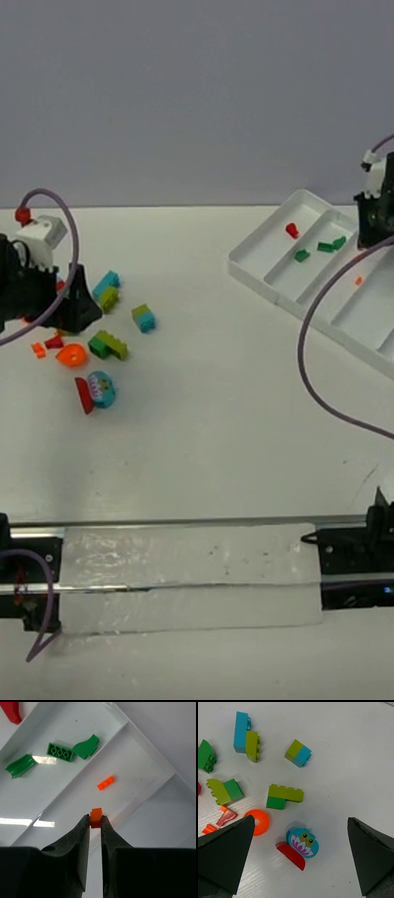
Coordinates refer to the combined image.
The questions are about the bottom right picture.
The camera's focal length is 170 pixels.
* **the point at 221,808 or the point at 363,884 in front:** point at 363,884
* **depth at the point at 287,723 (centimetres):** 34.6
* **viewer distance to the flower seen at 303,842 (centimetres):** 30.3
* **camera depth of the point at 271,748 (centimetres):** 33.6
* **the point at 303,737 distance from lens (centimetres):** 35.1
